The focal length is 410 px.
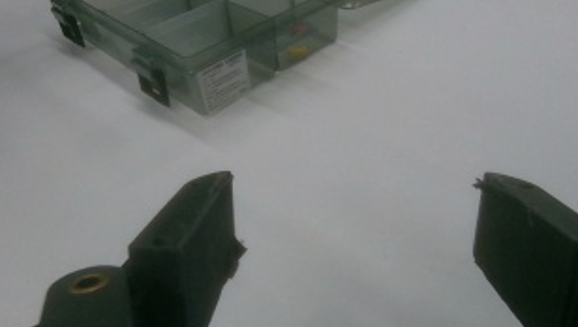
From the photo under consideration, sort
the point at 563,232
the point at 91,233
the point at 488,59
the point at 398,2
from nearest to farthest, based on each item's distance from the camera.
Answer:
the point at 563,232, the point at 91,233, the point at 488,59, the point at 398,2

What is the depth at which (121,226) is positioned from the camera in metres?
0.205

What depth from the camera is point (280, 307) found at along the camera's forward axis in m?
0.168

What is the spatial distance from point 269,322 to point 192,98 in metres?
0.145

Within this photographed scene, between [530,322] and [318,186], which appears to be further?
[318,186]

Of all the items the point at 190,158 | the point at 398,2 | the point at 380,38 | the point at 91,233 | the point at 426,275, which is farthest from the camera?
the point at 398,2

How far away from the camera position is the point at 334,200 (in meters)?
0.205

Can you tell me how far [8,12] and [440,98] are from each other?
38.2 centimetres

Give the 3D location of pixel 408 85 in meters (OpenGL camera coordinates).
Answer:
(0.079, 0.052, -0.267)

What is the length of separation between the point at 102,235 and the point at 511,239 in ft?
0.599

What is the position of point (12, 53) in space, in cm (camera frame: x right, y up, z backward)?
(-21.3, 8.5, -33.1)

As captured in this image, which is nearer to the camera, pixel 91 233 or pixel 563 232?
pixel 563 232

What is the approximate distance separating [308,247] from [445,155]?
0.095 meters

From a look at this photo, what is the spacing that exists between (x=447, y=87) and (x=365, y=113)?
0.202 feet

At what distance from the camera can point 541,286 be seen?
0.073 m

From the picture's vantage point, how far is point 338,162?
0.223 meters

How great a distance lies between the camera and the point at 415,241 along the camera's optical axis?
184 millimetres

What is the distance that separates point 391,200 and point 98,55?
25.0cm

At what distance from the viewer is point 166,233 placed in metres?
0.072

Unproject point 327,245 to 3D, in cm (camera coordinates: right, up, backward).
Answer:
(1.8, -3.8, -18.7)

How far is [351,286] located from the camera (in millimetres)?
172

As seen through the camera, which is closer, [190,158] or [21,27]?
[190,158]

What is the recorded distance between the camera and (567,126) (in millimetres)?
229
